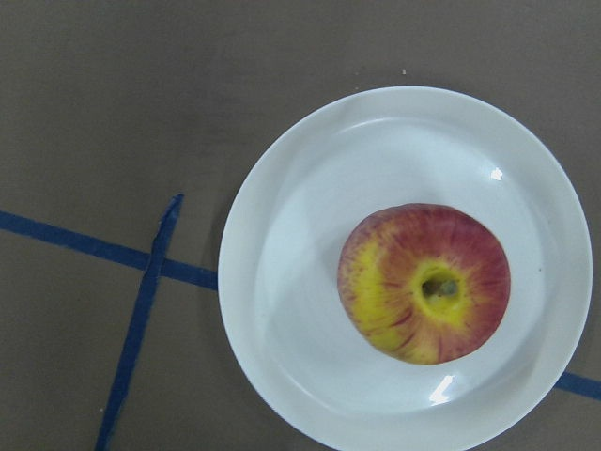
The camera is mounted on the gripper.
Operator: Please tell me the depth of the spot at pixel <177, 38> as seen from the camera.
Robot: 23.3 centimetres
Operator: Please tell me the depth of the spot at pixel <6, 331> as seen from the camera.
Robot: 23.8 centimetres
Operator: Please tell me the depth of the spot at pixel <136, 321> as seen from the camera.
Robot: 23.5 centimetres
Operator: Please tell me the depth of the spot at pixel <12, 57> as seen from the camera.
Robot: 23.5 centimetres
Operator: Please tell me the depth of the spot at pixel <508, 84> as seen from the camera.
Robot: 23.0 centimetres
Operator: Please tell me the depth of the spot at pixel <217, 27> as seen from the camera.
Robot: 23.3 centimetres
